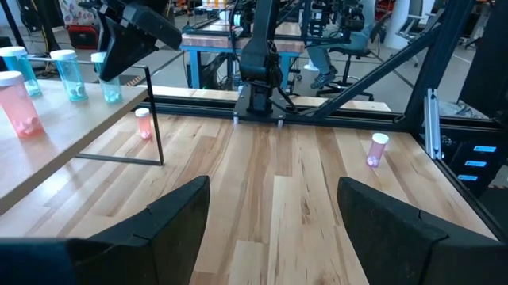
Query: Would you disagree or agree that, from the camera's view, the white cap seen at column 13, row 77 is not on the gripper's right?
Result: Agree
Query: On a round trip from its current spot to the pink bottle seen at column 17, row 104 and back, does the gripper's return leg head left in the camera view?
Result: No
